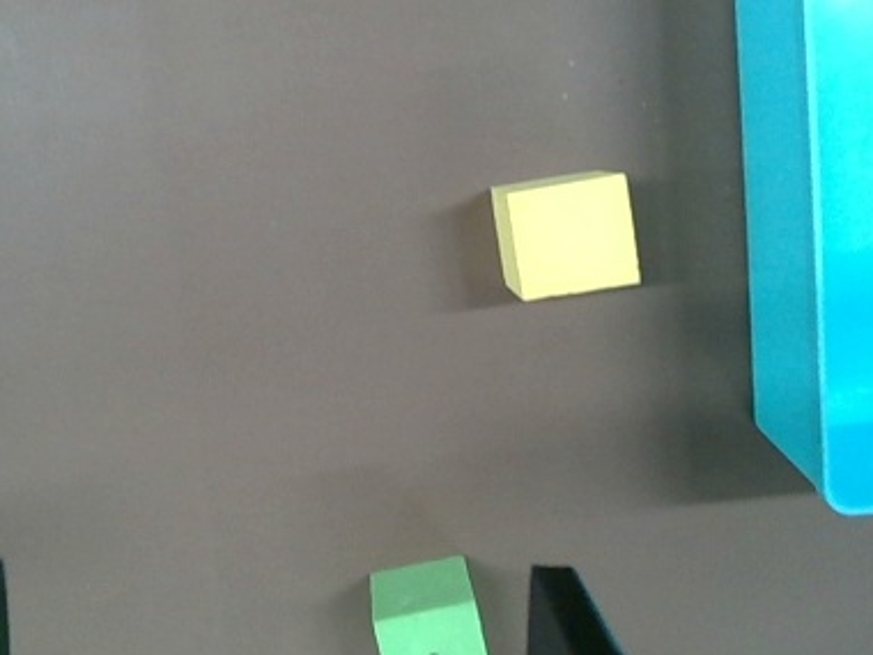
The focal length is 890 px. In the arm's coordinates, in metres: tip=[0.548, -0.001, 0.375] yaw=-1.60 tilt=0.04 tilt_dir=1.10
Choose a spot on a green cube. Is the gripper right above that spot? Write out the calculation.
Green cube: pixel (428, 623)
Where the gripper would land: (330, 297)
Offset right in the image: about 0.053 m
Offset up in the image: about -0.182 m
Image right, in the arm's axes = (cos(yaw), sin(yaw)) = (cos(-1.60), sin(-1.60)) = (-0.029, -1.000)
Image up, in the arm's axes = (-sin(yaw), cos(yaw)) = (1.000, -0.029)
Move = offset right * image right + offset up * image up = 0.053 * (-0.029, -1.000) + (-0.182) * (1.000, -0.029) = (-0.184, -0.048) m
Goal = tip + move = (0.548, -0.001) + (-0.184, -0.048) = (0.364, -0.049) m
Length of the move = sqrt((-0.184)^2 + (-0.048)^2) = 0.190 m
Lined up (within 0.02 m)? 0.190 >= 0.02, so no
